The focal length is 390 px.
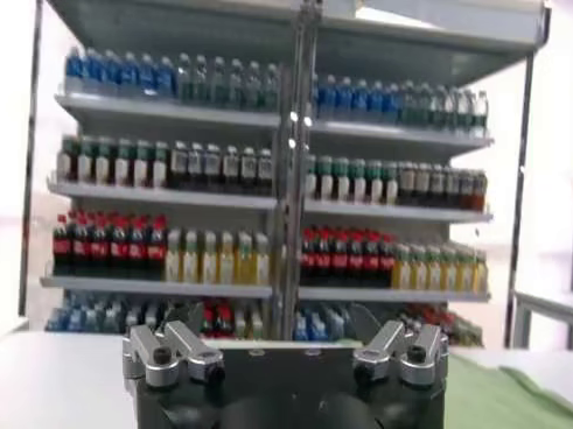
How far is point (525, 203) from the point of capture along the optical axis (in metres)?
2.516

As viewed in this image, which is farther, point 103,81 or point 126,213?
point 126,213

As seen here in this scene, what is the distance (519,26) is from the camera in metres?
1.695

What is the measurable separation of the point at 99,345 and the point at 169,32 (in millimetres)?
1380

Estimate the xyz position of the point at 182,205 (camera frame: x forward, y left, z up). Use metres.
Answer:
(1.795, 0.495, 0.041)

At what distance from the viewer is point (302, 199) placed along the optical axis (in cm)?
151.6

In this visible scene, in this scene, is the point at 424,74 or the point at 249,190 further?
the point at 424,74

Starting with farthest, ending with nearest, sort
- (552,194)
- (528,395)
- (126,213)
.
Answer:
(552,194), (126,213), (528,395)

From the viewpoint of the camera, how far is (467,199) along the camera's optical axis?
181.1 cm

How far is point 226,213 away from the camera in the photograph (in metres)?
1.846

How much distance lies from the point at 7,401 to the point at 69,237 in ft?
3.607

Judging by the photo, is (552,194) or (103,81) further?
(552,194)

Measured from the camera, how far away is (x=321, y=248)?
163.8 centimetres

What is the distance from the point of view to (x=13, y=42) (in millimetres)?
1941

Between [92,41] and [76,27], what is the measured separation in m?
0.122

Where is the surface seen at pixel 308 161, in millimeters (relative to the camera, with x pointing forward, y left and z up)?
(1652, -90, 224)

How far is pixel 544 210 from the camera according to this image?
8.353 feet

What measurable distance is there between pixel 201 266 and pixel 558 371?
116.0 cm

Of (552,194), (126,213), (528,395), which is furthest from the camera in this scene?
(552,194)

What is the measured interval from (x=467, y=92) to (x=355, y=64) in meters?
0.527

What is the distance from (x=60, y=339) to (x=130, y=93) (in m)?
1.152

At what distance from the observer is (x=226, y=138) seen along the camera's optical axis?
5.878 feet

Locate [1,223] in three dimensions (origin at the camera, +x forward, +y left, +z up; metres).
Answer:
(1.983, 1.573, -0.048)
